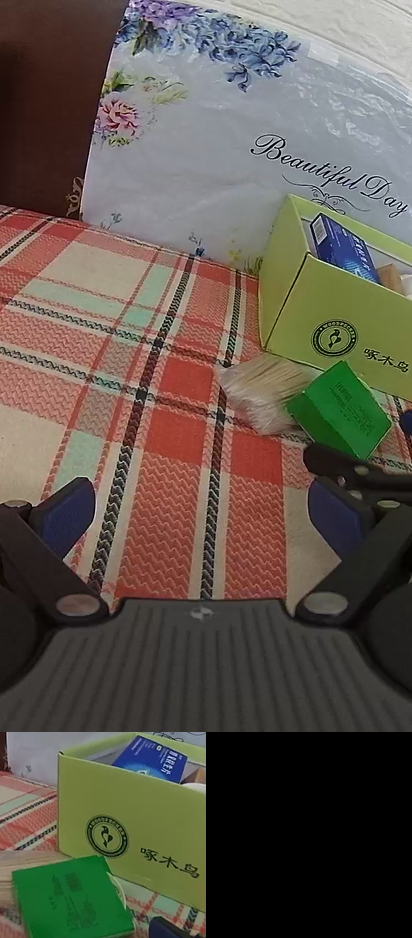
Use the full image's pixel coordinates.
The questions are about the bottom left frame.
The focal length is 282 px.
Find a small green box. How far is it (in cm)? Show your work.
Location: (74, 908)
Edges: (20, 919), (119, 892)
Size in the image = √((119 - 20)² + (919 - 892)²) = 103 px
Physical size ≈ 6.2 cm
Distance from the camera = focal length · physical size / size in the image = 282 · 6.2 / 103 = 17.0 cm
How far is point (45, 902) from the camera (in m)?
0.162
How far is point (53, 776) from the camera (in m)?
0.408
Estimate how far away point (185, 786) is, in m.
0.156
